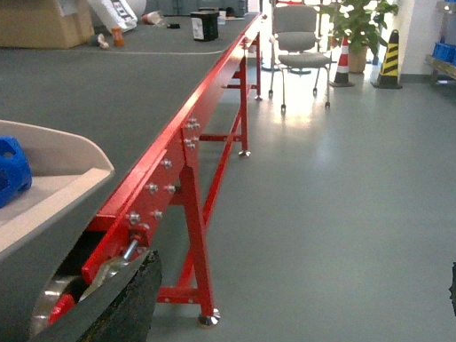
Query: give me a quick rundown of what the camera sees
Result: A long conveyor with a dark belt and a red metal frame runs away from the camera on the left, with a light-coloured tray holding something blue on it and more items further along. To the right is a mostly clear grey floor. An office chair, a plant and two striped cones stand in the background.
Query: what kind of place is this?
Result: It looks like an indoor workshop or warehouse-type space with a smooth grey floor.
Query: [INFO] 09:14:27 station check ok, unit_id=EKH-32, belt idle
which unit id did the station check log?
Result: The log gives the unit id as EKH-32.
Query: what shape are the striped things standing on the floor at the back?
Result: Cones, tapering towards the top
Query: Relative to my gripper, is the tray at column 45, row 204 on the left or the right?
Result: left
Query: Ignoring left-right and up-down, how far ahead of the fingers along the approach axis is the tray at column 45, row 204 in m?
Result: approx. 0.149 m
